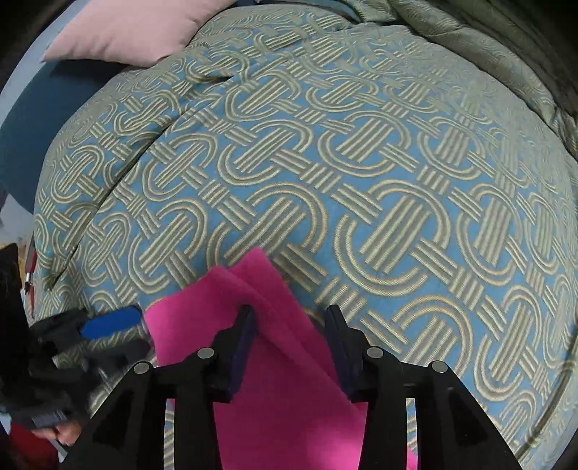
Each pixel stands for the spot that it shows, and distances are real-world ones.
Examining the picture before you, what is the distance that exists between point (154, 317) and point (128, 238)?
0.109 meters

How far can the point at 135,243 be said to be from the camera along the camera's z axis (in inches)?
7.41

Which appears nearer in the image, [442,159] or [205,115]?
[442,159]

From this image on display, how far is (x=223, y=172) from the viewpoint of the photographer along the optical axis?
19.6cm

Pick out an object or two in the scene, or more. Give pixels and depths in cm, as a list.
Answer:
- pink pants (274, 361): 12.6 cm

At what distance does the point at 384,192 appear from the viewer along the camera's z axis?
0.160 m

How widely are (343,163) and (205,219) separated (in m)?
0.128

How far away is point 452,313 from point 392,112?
20.2cm

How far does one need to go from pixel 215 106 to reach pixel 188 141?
5.5 cm

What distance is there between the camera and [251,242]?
0.168 metres

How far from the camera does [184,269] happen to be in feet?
0.563

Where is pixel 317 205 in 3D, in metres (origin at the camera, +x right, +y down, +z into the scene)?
(0.020, -0.036, 0.168)

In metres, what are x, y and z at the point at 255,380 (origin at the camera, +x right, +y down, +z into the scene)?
(-0.022, 0.080, 0.124)

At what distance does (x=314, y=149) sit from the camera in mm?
185

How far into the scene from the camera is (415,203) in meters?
0.152

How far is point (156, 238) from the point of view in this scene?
0.186 metres

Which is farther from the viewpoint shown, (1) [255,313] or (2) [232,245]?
(2) [232,245]

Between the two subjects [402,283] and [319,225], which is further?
[319,225]
